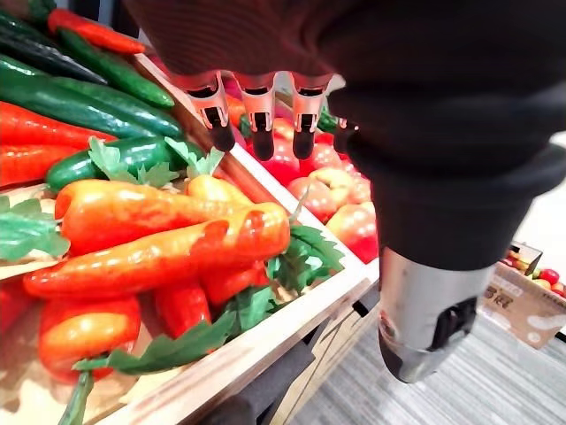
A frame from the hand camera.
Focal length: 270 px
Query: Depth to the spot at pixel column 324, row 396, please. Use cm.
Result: ~94.2cm
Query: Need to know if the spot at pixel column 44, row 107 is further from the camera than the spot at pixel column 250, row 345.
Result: Yes
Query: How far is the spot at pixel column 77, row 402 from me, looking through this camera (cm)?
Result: ~12.7cm
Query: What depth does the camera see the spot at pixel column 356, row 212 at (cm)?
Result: ~33.2cm
